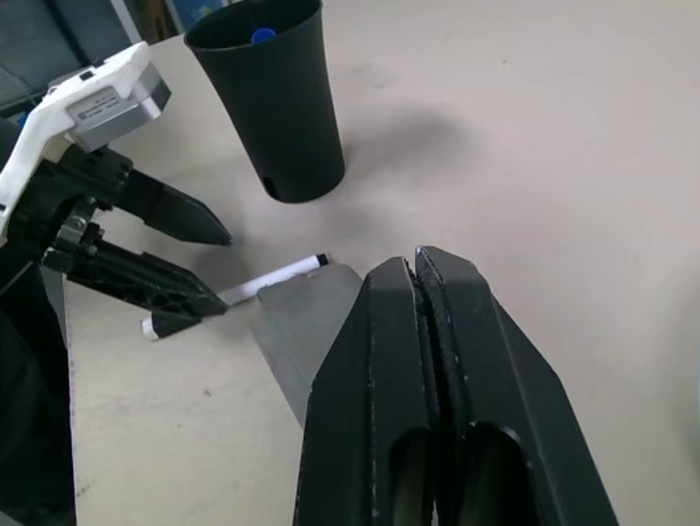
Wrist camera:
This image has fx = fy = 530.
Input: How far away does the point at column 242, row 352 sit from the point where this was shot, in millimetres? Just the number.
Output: 274
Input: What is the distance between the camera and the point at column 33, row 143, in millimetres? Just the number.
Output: 232
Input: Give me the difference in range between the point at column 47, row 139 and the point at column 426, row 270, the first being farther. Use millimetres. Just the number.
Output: 149
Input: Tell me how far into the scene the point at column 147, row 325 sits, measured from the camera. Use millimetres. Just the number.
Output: 291
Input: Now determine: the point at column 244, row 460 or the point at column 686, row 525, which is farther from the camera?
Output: point at column 244, row 460
